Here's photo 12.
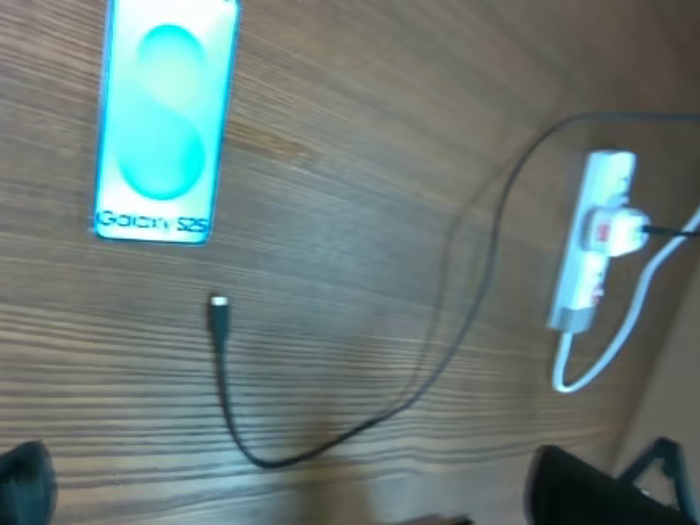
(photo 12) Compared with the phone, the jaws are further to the right in the image.
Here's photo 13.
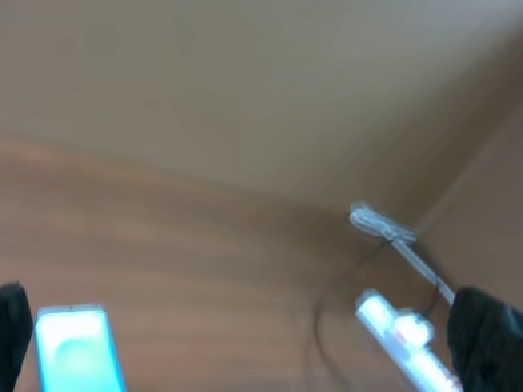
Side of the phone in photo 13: left.
